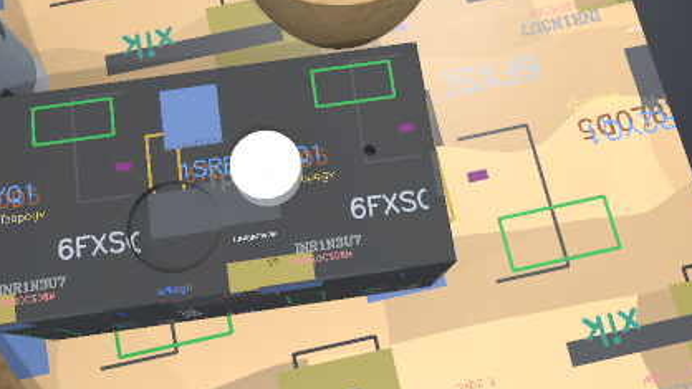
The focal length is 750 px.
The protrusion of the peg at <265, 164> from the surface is 1.0 cm.
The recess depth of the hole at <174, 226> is 0.4 cm.
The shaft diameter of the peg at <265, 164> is 2.3 cm.
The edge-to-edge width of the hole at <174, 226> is 3.1 cm.
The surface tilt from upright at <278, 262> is 90 deg.
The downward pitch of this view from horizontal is 76 deg.
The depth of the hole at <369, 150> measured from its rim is 0.8 cm.
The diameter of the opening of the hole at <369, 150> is 0.4 cm.
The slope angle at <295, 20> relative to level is 83 deg.
